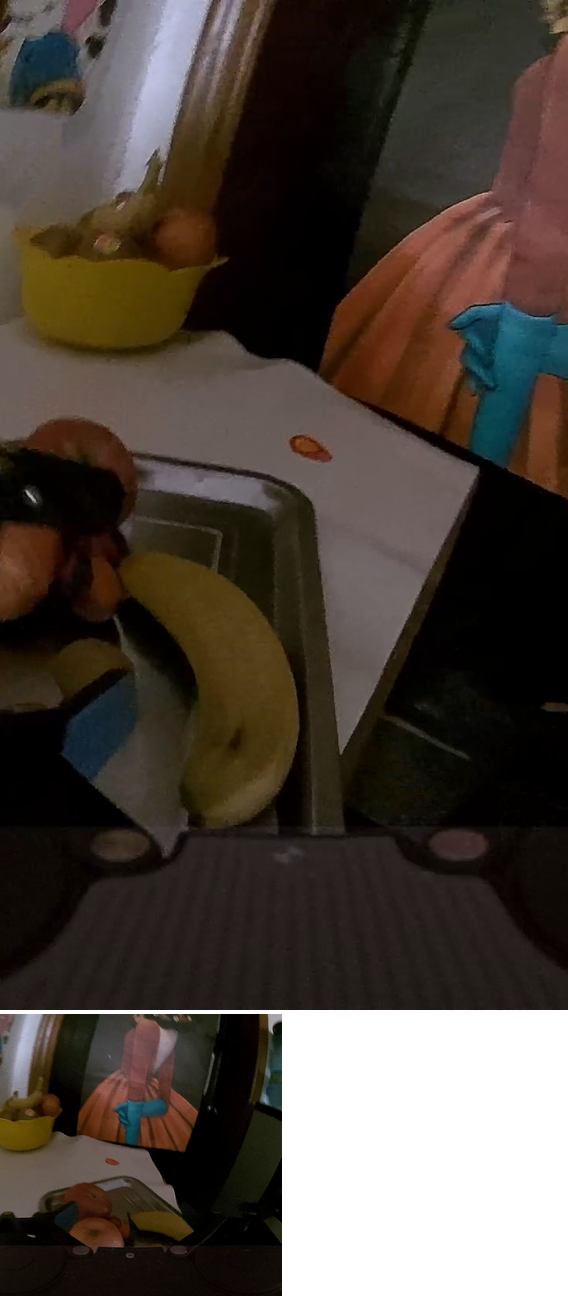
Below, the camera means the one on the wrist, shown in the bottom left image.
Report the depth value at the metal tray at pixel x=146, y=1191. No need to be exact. Approx. 32cm.
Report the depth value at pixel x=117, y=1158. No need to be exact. Approx. 47cm.
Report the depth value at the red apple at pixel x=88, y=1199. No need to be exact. Approx. 21cm.
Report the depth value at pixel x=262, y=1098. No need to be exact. Approx. 64cm.
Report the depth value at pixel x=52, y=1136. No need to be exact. Approx. 49cm.
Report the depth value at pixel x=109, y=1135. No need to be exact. Approx. 81cm.
